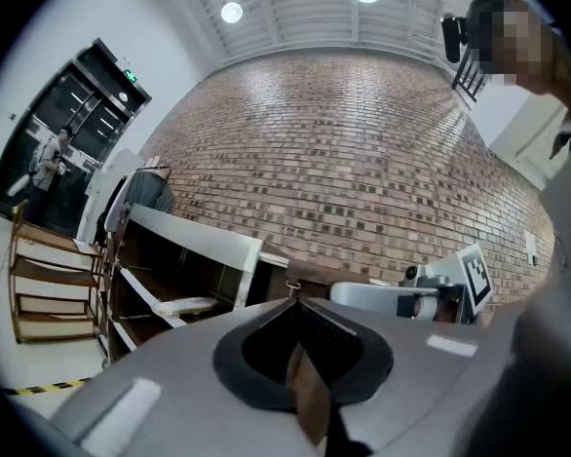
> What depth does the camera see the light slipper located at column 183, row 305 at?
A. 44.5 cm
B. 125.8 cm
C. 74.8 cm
A
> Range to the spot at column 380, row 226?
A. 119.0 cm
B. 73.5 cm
B
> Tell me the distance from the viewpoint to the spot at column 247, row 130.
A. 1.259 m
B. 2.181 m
A
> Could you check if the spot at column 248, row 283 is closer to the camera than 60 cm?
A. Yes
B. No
A
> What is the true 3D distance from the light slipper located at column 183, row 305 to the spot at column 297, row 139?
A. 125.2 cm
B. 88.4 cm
A
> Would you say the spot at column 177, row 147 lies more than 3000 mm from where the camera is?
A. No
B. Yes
A
